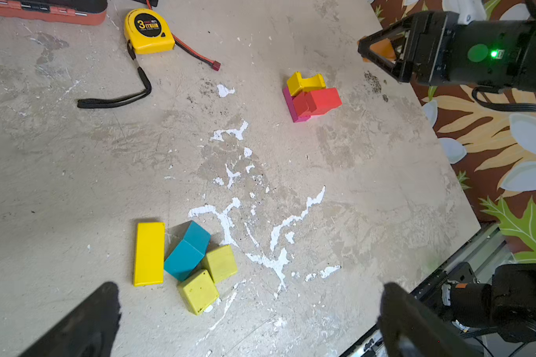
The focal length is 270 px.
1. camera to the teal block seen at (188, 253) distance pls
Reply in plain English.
Roughly 11.3 inches.
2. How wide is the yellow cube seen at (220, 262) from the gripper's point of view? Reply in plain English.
I'd put it at 1.2 inches.
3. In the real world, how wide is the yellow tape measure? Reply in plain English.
Just about 2.2 inches.
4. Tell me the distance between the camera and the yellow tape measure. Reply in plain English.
The camera is 14.0 inches from the yellow tape measure.
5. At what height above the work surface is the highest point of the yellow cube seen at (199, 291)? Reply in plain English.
Its top is 1.1 inches up.
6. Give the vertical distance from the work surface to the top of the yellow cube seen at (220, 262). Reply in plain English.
It reaches 1.1 inches.
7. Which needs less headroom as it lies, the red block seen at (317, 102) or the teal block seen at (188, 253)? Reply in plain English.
It's the teal block.
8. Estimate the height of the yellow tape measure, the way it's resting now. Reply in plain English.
It stands 1.1 inches high.
